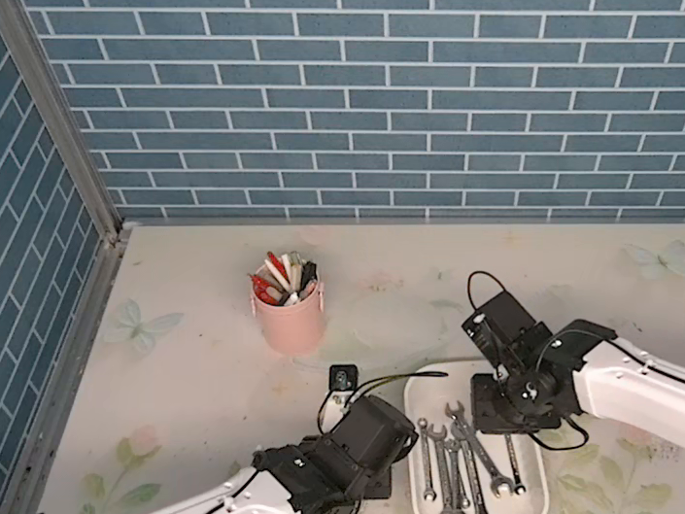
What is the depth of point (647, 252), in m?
1.20
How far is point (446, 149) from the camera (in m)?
1.16
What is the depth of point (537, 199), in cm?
123.3
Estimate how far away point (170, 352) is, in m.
1.07
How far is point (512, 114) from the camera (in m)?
1.10
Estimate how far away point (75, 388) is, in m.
1.03
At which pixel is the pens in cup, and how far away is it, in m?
(287, 278), 1.032 m
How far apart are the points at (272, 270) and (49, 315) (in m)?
0.37
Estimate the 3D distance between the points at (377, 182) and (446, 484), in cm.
52.3
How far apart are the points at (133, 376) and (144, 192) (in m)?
0.34
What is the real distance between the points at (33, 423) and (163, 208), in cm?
41.4
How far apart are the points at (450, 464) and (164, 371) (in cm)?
44.4
